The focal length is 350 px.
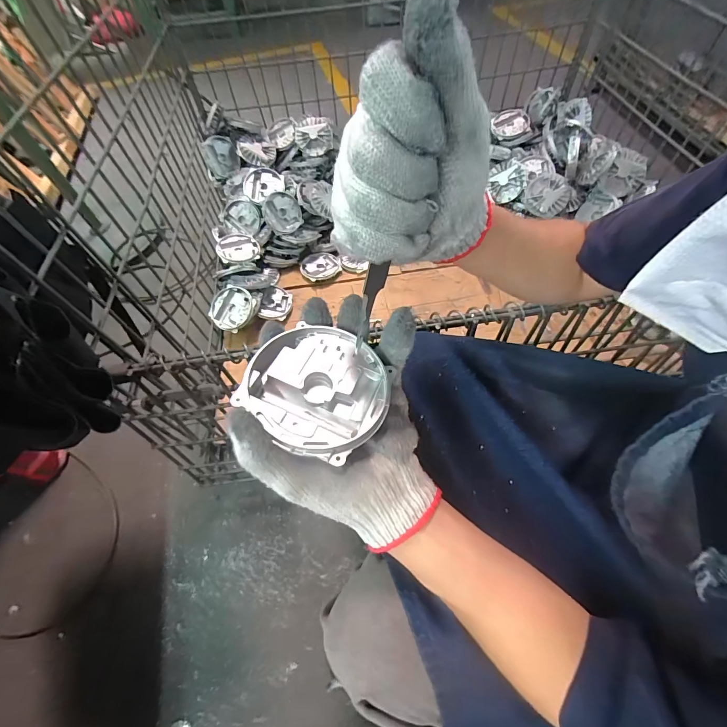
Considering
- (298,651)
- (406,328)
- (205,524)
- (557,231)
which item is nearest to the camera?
(406,328)

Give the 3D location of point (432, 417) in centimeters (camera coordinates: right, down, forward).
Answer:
(7.5, 5.7, 38.6)

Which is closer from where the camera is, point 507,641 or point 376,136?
point 376,136

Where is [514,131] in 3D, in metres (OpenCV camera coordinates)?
(0.456, -0.703, 1.066)

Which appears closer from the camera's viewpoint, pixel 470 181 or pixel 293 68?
pixel 470 181

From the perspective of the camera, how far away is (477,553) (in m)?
0.274

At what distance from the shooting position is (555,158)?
0.939 meters

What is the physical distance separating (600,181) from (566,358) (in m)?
0.719

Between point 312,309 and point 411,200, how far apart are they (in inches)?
5.14

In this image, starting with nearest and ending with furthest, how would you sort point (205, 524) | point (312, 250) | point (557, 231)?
1. point (557, 231)
2. point (205, 524)
3. point (312, 250)

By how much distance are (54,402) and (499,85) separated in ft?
4.359

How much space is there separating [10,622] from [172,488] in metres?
0.368

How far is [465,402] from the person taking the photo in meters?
0.381

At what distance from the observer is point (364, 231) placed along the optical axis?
8.07 inches

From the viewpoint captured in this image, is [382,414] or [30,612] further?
[30,612]

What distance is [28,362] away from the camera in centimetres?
28.5

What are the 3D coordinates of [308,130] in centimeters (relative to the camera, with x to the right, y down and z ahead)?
(-16.7, -70.2, 105.1)

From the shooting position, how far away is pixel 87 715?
637 millimetres

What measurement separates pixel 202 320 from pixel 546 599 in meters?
0.863

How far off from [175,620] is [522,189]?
1288 millimetres

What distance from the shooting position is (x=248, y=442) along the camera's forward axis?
22.3 centimetres

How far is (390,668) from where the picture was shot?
0.275m

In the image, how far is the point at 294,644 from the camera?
2.246 feet
